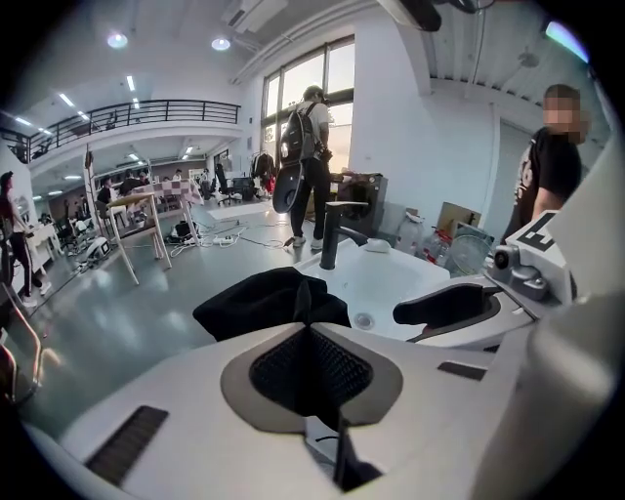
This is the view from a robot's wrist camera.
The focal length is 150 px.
**From where this photo was taken, how far away is the spot at pixel [189, 259]? Measure in m. Round it. Reply in plain English.**
Looks like 1.2 m.

**From where this photo was taken, how far away is the spot at pixel [367, 215]? Measure in m. Round it. Reply in plain English.**
Looks like 1.9 m.

**From where this photo was taken, how far away is the spot at pixel [185, 160]? Measure in m. Round it. Reply in plain English.**
Looks like 5.5 m.

**From where this photo was taken, how far away is the spot at pixel [424, 252]? Measure in m. Round it. Reply in plain English.**
Looks like 1.7 m.

**From where this photo was taken, how far away is the spot at pixel [351, 198]? Measure in m. Round it. Reply in plain English.**
Looks like 2.0 m.

**From where this photo was taken, how far away is the spot at pixel [424, 255]? Measure in m. Round it. Reply in plain English.**
Looks like 1.7 m.

**How much distance lies between the spot at pixel [424, 252] and the spot at pixel [367, 215], point to point? Measure in m. Round it. Reply in plain English.**
Estimated: 0.9 m.

